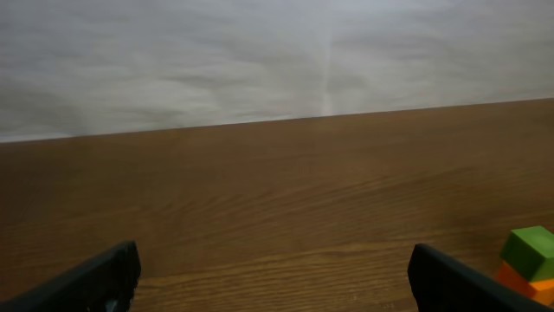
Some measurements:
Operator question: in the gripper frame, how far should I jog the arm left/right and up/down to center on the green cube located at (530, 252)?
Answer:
Right 0.191 m and down 0.082 m.
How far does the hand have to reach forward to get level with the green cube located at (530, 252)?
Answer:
0.089 m.
